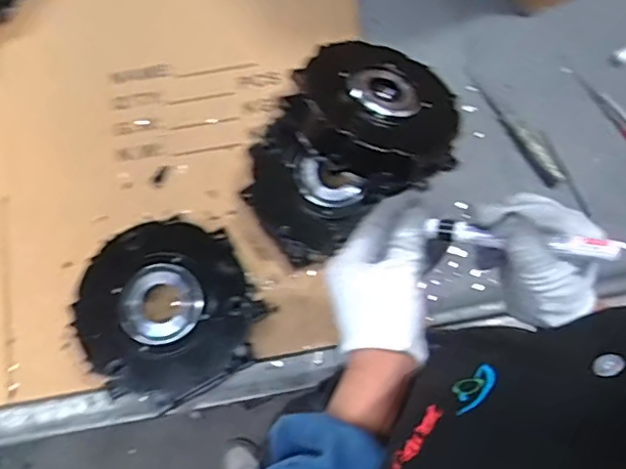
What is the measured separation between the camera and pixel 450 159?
61.9cm

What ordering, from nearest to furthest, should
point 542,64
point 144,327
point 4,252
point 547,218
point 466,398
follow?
1. point 466,398
2. point 547,218
3. point 144,327
4. point 4,252
5. point 542,64

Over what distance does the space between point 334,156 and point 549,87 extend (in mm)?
312

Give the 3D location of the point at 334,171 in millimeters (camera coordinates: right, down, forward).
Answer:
(21, -61, 587)

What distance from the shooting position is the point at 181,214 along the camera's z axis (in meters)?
0.654

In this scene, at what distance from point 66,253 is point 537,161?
20.98 inches

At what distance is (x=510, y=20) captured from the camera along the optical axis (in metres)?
0.736

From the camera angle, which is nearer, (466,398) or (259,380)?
(466,398)

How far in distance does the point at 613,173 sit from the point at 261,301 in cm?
42.0

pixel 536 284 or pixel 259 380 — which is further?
pixel 259 380

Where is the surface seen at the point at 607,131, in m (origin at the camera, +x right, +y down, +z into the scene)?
(0.344, -0.120, 0.709)

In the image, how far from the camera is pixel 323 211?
2.012 ft

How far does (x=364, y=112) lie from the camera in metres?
0.589

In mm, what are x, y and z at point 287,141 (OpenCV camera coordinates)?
(-26, -96, 624)

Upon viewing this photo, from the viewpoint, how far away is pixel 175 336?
0.581 metres

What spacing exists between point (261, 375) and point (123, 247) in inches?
7.51

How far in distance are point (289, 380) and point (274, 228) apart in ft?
0.510

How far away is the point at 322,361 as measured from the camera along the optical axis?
0.629 m

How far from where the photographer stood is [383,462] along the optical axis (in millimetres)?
360

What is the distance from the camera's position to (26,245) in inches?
25.54

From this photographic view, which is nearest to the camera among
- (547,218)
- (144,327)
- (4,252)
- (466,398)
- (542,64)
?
(466,398)

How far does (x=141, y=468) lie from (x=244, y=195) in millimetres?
903
